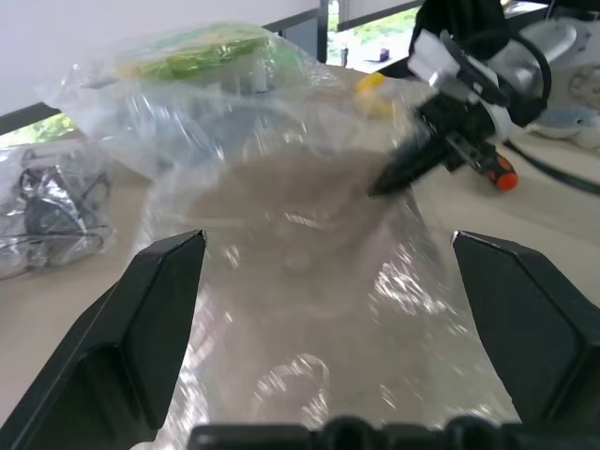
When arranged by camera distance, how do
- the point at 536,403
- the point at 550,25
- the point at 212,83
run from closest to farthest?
the point at 536,403 < the point at 550,25 < the point at 212,83

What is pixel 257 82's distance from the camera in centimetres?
49.8

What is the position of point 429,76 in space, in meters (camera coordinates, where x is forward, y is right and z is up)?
(0.264, 0.096, 0.111)

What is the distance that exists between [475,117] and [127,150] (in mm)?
330

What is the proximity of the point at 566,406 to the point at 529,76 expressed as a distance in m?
0.283

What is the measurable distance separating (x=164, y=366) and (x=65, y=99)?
1.450ft

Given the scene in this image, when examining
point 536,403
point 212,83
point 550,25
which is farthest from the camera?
point 212,83

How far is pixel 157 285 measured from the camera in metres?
0.070

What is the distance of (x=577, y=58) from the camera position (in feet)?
0.947

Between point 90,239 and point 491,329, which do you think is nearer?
point 491,329

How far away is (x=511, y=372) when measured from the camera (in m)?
0.075

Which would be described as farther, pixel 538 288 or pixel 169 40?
pixel 169 40

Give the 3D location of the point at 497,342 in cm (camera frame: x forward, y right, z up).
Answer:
(8.1, 4.4, -2.5)

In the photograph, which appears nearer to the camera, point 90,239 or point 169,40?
point 90,239

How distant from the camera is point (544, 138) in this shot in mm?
495

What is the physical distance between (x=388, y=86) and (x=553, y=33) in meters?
0.364

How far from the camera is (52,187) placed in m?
0.341

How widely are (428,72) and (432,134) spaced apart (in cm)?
4.6

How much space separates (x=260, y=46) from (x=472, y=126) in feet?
1.098

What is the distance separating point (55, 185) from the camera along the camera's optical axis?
13.51 inches

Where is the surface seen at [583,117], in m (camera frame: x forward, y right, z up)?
(0.461, 0.365, 0.143)

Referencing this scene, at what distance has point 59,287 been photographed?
0.322 metres

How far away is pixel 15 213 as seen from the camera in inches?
12.85
